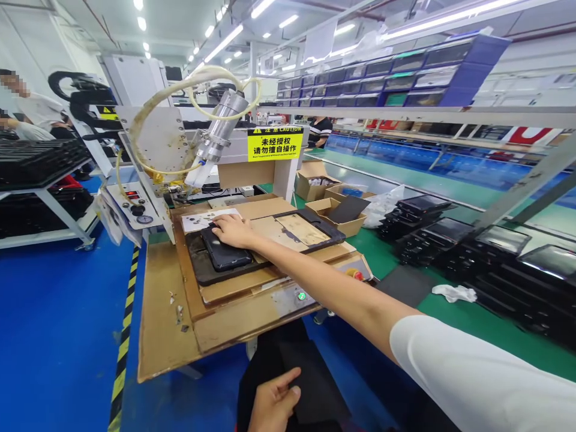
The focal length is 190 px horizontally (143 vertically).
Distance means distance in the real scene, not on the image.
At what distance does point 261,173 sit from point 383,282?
0.66 metres

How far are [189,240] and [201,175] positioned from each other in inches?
8.79

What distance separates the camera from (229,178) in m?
0.73

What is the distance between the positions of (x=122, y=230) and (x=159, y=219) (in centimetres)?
11.1

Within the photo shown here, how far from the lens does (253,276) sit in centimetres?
41.3

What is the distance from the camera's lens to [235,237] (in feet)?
1.35

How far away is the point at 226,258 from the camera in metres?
0.40

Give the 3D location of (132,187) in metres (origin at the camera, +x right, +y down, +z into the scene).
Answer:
(-0.438, -0.107, 0.466)

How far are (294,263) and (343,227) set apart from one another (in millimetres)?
394

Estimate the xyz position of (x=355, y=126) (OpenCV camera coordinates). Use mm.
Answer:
(2587, -4677, 7678)

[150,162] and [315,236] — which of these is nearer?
[150,162]

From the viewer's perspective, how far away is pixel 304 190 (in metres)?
1.04

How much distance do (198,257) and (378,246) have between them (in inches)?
26.25

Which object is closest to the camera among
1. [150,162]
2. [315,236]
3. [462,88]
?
[150,162]

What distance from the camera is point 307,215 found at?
0.62m

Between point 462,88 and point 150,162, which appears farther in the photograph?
point 462,88

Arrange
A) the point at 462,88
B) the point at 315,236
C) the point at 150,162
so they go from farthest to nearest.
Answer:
the point at 462,88 > the point at 315,236 > the point at 150,162

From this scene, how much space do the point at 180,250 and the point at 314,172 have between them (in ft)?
2.84

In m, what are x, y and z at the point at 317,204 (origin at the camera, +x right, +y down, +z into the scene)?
(0.115, -0.064, 0.807)

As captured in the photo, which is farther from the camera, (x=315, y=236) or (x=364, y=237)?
(x=364, y=237)

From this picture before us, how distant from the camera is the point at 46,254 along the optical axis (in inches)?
52.20

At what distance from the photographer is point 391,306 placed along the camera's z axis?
0.28m

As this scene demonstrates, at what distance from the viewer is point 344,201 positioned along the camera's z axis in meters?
0.82
